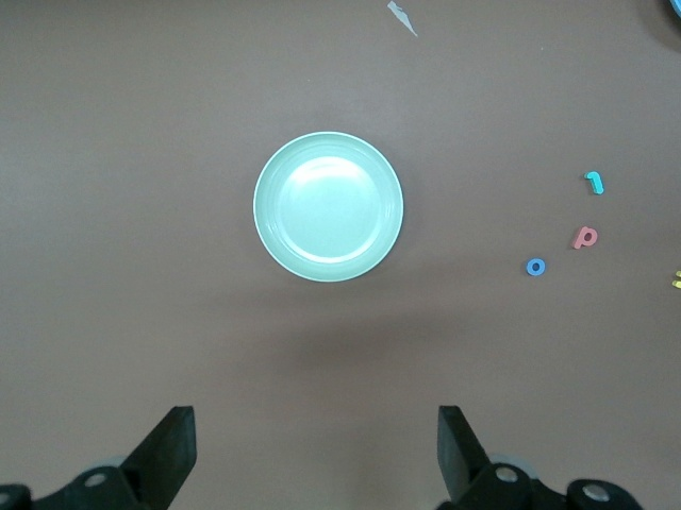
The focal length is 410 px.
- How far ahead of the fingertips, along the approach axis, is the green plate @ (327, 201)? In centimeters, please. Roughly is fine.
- 41 cm
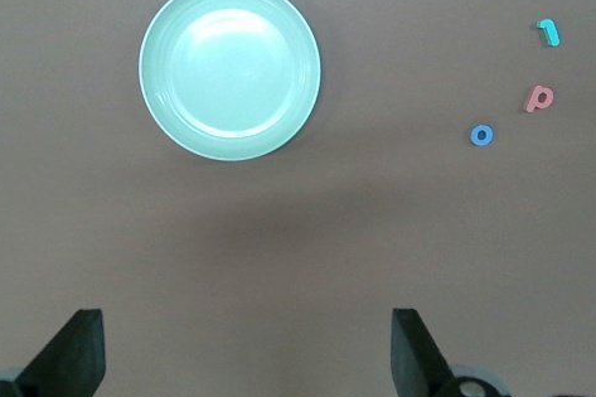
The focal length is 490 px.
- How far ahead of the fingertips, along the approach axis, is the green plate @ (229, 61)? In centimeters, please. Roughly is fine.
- 39 cm
